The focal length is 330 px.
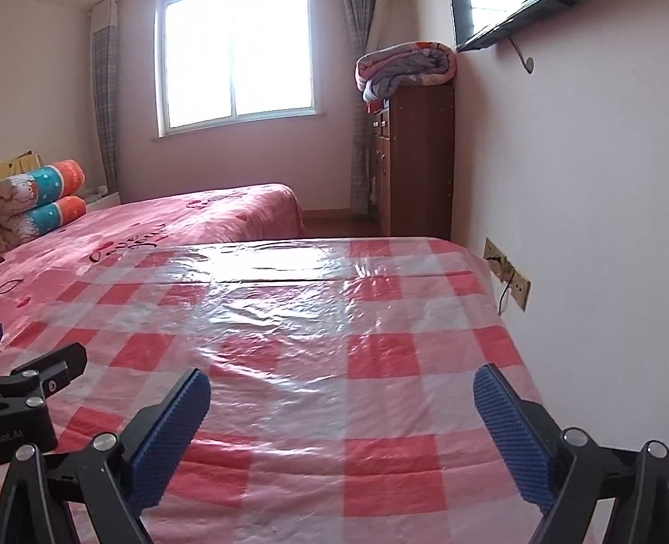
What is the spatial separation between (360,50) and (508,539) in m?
2.67

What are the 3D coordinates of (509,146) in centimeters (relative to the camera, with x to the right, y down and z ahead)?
(52.7, -38.3, 85.4)

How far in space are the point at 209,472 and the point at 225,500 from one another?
2.4cm

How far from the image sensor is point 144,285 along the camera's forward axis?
404mm

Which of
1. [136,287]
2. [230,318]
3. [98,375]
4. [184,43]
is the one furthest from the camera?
[184,43]

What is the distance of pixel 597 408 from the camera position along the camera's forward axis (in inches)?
18.26

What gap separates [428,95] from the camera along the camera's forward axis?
51.87 inches

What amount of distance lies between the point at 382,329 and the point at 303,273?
144 mm

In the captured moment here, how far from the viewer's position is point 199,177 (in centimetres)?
265.2

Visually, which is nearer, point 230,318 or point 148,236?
point 230,318

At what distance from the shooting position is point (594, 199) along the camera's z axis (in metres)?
0.49

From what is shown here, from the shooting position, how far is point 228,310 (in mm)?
339

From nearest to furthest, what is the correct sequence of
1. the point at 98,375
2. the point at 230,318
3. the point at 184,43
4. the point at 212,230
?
the point at 98,375
the point at 230,318
the point at 212,230
the point at 184,43

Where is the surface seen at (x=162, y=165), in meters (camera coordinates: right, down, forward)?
(-1.553, -0.959, 2.610)

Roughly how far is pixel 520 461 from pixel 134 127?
337.2 cm

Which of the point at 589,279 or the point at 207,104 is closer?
the point at 589,279

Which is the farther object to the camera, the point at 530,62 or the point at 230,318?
the point at 530,62

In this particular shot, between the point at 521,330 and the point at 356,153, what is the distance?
1.98 meters

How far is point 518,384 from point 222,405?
22.2cm

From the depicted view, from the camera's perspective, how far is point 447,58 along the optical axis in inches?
47.35

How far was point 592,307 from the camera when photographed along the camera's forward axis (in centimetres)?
51.9

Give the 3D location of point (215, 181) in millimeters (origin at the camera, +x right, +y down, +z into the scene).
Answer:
(-1028, -774, 2666)

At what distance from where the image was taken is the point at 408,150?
4.725ft
